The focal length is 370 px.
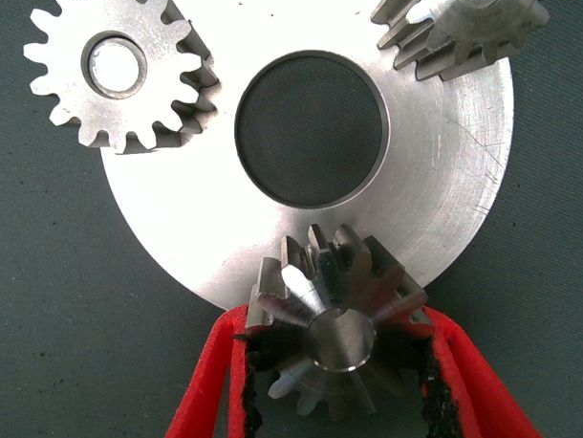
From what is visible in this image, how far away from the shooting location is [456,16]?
94mm

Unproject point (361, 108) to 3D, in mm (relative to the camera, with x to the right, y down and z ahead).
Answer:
(25, -39, 132)

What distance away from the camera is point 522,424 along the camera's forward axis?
62 mm

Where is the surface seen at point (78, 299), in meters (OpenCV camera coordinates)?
(-0.080, 0.030, 0.140)

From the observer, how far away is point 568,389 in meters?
0.159

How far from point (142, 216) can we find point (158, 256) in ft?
0.050

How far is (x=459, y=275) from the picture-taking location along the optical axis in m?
0.146

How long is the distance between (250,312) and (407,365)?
0.121ft

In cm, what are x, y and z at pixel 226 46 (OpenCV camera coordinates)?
(-2.1, -5.5, 12.0)

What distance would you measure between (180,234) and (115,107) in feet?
0.161

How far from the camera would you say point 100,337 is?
0.470 feet

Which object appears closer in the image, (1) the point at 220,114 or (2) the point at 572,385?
(1) the point at 220,114

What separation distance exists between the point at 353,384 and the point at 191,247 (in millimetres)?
75

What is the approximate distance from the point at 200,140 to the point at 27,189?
6.5cm

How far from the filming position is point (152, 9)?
92 mm

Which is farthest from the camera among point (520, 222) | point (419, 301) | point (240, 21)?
point (520, 222)

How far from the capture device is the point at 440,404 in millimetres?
71

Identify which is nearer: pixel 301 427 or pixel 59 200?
pixel 59 200

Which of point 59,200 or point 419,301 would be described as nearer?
point 419,301

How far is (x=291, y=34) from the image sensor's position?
0.394 ft

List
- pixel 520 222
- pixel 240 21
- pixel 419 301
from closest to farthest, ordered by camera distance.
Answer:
pixel 419 301, pixel 240 21, pixel 520 222

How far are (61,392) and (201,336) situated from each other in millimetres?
61

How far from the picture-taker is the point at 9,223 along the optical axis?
13.3 centimetres
